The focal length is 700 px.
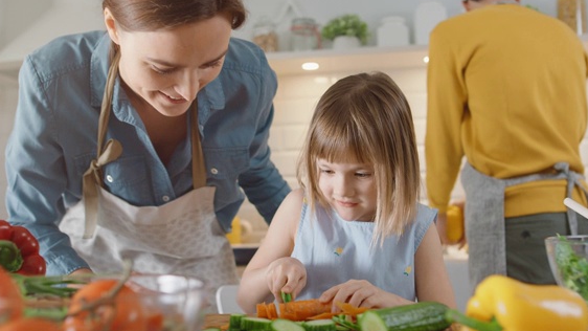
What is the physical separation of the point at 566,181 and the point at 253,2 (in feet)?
6.81

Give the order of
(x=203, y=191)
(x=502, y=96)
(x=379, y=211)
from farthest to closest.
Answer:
1. (x=502, y=96)
2. (x=203, y=191)
3. (x=379, y=211)

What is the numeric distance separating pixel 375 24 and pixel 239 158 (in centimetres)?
196

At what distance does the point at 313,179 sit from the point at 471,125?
0.95 meters

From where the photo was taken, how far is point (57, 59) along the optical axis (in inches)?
59.3

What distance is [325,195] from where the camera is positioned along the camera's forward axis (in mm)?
1448

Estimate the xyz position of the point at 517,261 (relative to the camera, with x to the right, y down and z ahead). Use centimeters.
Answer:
(66, 28, 209)

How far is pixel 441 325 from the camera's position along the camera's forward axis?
923 mm

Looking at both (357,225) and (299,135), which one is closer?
(357,225)

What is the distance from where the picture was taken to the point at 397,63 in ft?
11.1

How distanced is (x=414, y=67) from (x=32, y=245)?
271 centimetres

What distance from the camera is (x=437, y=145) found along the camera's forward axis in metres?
2.28

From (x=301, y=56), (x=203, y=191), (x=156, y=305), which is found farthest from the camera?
(x=301, y=56)

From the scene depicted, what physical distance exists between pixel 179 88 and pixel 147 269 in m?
0.63

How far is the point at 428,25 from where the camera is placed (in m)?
3.26

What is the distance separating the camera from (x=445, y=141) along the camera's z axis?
89.8 inches

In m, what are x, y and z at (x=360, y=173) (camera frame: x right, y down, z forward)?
(0.13, 0.02, 1.39)

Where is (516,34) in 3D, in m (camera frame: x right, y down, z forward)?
(0.69, -0.41, 2.17)

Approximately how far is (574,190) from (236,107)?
107 cm

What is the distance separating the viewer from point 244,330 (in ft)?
3.11

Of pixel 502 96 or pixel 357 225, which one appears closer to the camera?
pixel 357 225

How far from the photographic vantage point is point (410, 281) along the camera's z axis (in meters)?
1.47

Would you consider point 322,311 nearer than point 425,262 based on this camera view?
Yes
